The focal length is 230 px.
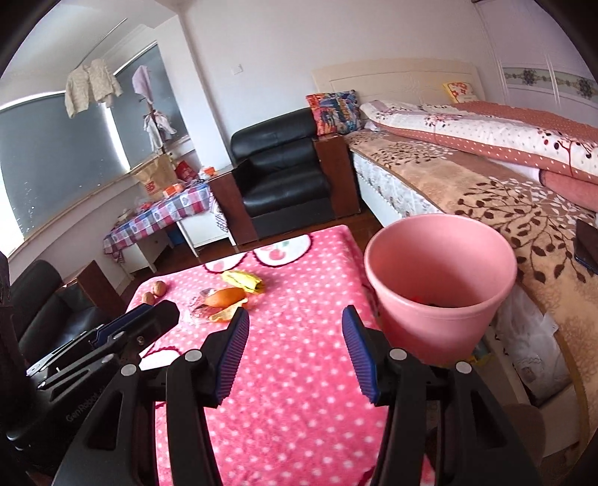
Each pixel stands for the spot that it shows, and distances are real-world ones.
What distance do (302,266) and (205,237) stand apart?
4.867 ft

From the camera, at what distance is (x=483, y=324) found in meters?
0.206

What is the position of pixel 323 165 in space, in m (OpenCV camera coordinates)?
(0.159, -0.539, 1.328)

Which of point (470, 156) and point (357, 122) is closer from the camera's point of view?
point (470, 156)

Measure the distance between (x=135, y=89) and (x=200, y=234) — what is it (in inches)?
57.21

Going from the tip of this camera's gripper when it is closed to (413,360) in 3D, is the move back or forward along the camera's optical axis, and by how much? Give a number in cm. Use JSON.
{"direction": "back", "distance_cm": 5.6}

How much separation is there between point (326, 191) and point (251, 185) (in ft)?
1.790

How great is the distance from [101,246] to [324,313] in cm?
224.5

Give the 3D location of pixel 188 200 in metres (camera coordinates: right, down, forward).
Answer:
(-0.761, -0.379, 1.467)

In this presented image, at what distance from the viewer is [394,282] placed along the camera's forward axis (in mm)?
362

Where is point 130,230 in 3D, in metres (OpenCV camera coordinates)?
(-1.395, -0.194, 1.564)

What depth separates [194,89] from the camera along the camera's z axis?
1513 millimetres

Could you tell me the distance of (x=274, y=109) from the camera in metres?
1.714

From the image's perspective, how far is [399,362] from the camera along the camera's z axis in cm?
7.3

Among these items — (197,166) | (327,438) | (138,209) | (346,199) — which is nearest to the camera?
(327,438)

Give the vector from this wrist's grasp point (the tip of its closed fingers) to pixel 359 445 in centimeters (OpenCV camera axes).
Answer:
(5.3, 12.9, 1.3)

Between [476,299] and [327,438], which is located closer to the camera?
[327,438]

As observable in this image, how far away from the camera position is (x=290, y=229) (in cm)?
154.9

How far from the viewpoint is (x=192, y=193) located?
1.440m

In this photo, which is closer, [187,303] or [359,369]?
[359,369]

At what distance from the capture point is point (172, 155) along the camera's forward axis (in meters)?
1.880

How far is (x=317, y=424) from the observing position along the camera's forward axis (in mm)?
174

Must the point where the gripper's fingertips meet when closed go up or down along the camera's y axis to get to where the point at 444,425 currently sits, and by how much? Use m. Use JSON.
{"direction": "down", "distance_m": 0.022}

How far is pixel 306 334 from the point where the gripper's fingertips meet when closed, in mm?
161

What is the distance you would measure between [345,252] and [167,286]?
404 millimetres

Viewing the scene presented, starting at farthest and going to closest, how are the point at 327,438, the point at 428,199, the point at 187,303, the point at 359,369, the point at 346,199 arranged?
1. the point at 346,199
2. the point at 428,199
3. the point at 187,303
4. the point at 327,438
5. the point at 359,369

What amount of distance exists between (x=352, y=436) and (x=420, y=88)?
2.311 metres
